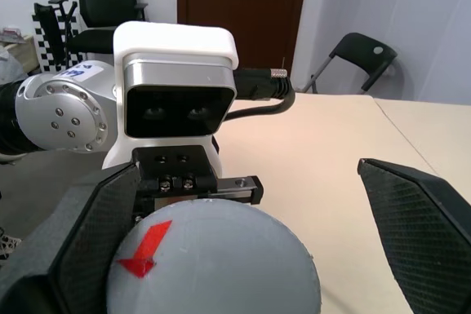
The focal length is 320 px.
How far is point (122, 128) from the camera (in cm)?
15.0
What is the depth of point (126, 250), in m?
0.072
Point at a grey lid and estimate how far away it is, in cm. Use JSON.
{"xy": [233, 279], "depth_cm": 7.0}
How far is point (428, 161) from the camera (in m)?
0.467
